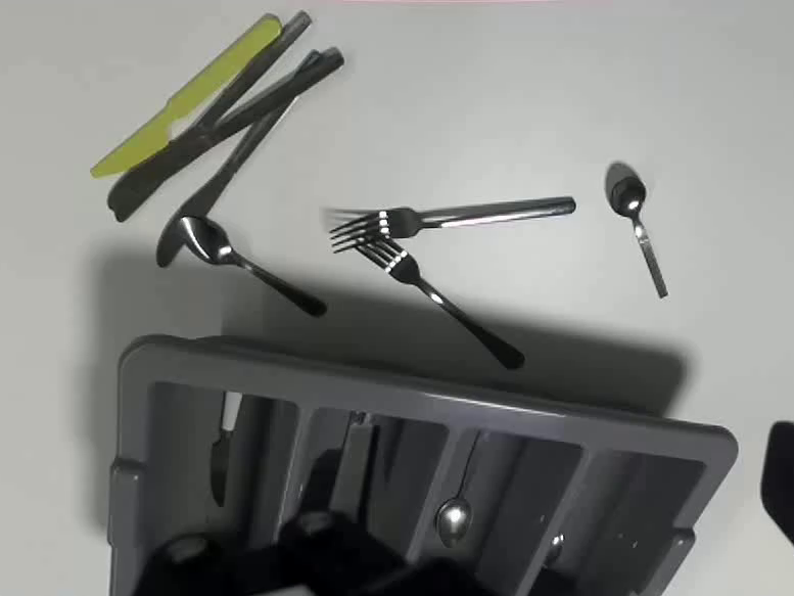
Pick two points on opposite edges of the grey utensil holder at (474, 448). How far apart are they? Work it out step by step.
Physical size ~ 52.9 cm
Opposite edges: (110, 475), (725, 475)
Size in the image = 725 - 110 = 615 px
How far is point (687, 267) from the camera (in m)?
0.629
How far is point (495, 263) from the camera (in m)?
0.607
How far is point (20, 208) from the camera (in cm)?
53.5
